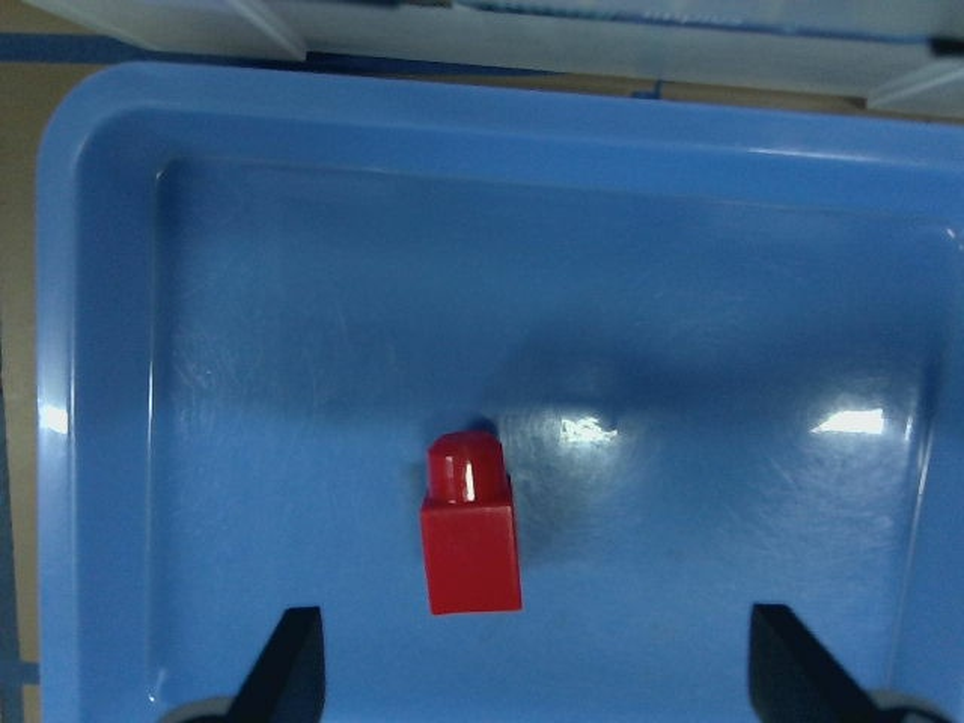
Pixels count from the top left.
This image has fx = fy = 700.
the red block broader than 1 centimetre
yes

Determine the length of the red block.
approx. 5.9 centimetres

